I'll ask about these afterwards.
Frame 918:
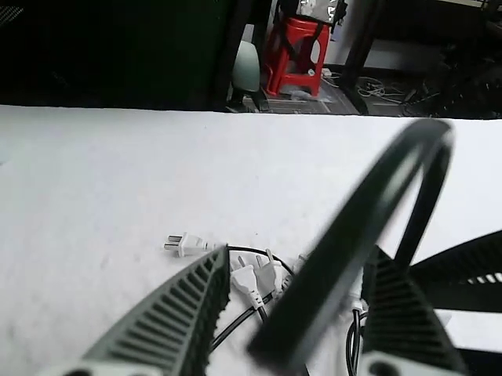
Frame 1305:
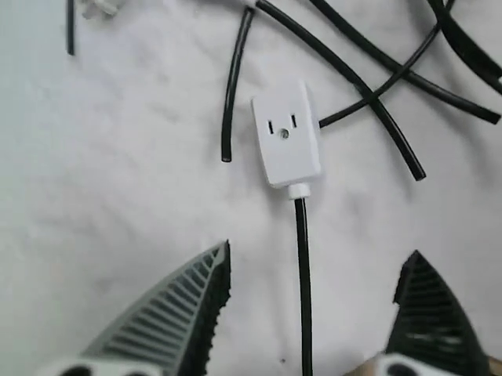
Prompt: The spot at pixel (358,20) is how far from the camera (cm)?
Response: 18.5 cm

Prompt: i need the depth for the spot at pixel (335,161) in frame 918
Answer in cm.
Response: 50.1 cm

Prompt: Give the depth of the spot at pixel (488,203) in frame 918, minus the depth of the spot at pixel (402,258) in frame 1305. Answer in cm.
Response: 29.6 cm

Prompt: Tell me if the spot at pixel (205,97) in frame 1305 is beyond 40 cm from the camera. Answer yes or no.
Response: no

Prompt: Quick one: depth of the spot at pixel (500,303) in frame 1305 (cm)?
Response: 18.0 cm

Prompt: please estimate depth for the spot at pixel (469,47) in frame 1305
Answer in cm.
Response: 15.9 cm

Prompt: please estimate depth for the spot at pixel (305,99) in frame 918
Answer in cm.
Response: 192.1 cm

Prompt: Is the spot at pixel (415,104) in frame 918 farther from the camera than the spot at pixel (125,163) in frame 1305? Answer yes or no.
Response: yes

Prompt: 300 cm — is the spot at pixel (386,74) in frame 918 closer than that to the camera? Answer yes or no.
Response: yes

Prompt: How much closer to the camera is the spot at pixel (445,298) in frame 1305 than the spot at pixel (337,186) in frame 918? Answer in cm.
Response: 36.6 cm

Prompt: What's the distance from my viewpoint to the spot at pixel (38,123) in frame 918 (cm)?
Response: 46.0 cm

